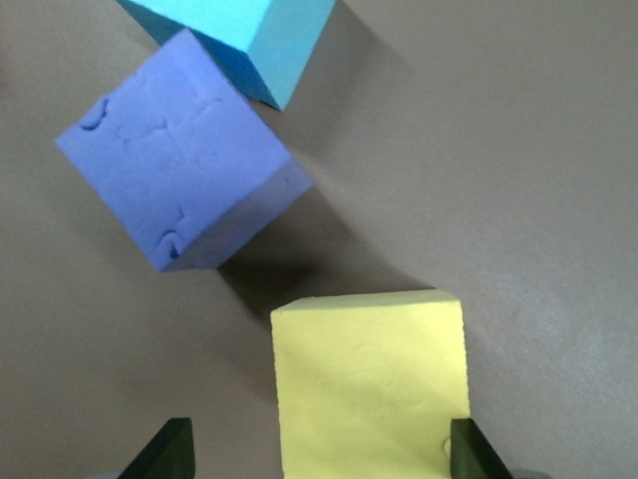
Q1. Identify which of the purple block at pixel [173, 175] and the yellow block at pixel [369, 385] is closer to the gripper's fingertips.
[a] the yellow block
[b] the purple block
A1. a

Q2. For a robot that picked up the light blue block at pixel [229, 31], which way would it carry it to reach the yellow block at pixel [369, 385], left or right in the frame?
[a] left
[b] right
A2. b

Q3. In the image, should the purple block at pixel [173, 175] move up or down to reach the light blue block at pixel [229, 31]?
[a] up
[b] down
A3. a

